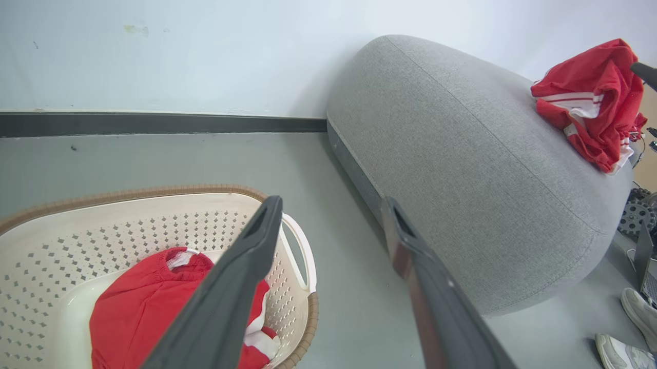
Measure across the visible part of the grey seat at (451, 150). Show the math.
True size ≈ 52.1 cm
Edges: (350, 63), (590, 270)
Apparent size = √((590 − 350)² + (270 − 63)²) = 317 px
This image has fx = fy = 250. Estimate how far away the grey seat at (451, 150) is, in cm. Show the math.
Distance from the camera = focal length × true size ÷ apparent size = 250 × 52.1 ÷ 317 = 41.1 cm
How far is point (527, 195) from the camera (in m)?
0.315
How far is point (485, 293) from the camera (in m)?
0.364
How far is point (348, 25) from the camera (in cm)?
49.9
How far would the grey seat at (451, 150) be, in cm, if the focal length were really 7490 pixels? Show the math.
Distance from the camera = focal length × true size ÷ apparent size = 7490 × 52.1 ÷ 317 = 1231.0 cm
